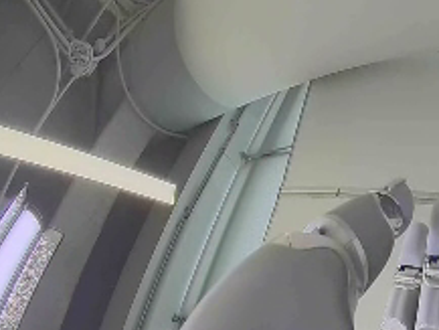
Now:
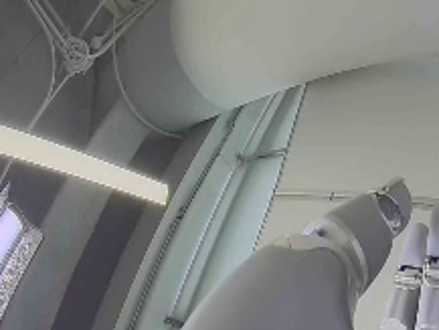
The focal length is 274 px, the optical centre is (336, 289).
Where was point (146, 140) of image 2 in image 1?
[151, 141]
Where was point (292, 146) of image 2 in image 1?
[297, 144]
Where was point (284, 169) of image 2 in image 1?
[290, 166]
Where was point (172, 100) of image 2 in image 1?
[178, 100]
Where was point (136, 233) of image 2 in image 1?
[143, 233]
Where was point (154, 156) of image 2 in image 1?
[160, 156]
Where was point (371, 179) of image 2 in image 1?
[376, 175]
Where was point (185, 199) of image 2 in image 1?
[191, 198]
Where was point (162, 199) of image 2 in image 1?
[170, 199]
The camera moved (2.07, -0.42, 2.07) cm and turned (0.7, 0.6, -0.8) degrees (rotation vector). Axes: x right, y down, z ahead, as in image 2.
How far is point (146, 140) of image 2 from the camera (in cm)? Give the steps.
Same point in image 1: (151, 141)
Lens distortion: too large to triangulate
Estimated depth ≈ 145.4 cm
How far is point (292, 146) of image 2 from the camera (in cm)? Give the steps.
Same point in image 1: (297, 144)
Lens distortion: too large to triangulate
Estimated depth ≈ 144.9 cm
